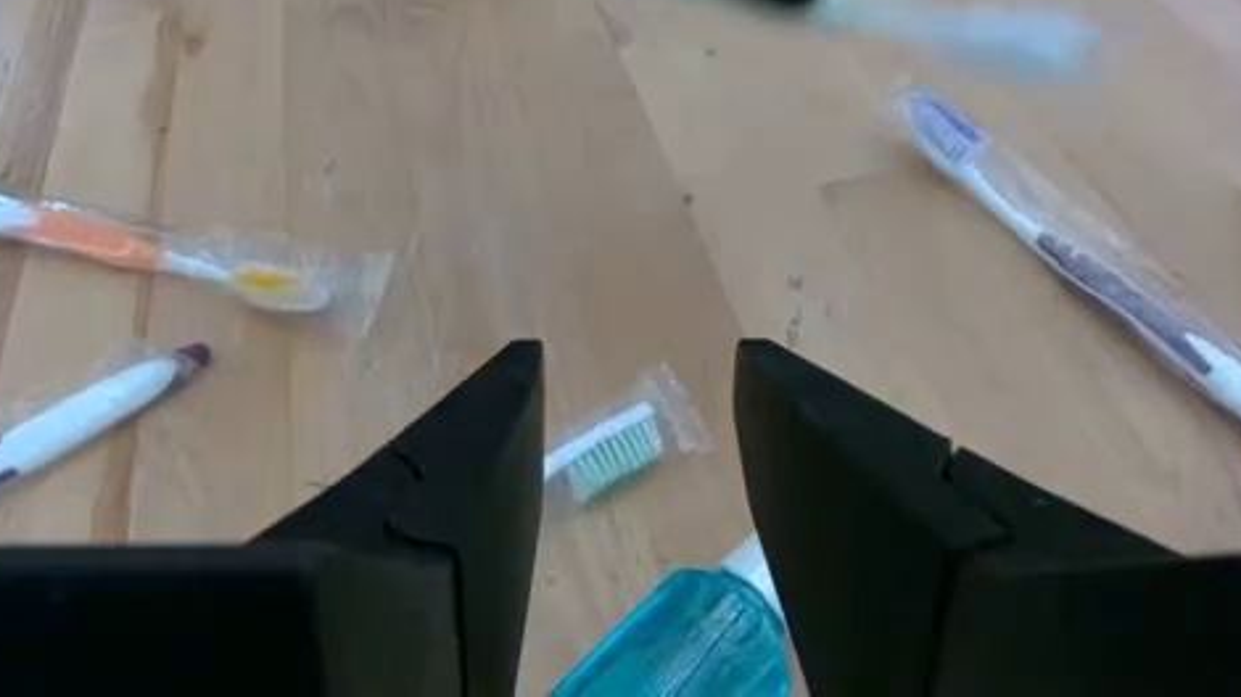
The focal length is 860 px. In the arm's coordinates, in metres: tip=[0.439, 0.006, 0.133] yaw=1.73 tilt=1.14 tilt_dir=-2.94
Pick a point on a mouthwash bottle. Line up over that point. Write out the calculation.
Mouthwash bottle: pixel (671, 645)
Spot straight below the gripper: (650, 668)
Offset right in the picture ~ 0.006 m
Offset up in the picture ~ 0.005 m
Picture right, in the arm's axes = (cos(yaw), sin(yaw)) = (cos(1.73), sin(1.73)) = (-0.159, 0.987)
Picture up, in the arm's axes = (-sin(yaw), cos(yaw)) = (-0.987, -0.159)
Move = offset right * picture right + offset up * picture up = 0.006 * (-0.159, 0.987) + 0.005 * (-0.987, -0.159) = (-0.006, 0.005) m
Goal = tip + move = (0.439, 0.006) + (-0.006, 0.005) = (0.433, 0.011) m
Length of the move = sqrt((-0.006)**2 + 0.005**2) = 0.008 m
Lined up to begin with (within 0.02 m)? 0.008 < 0.02, so yes
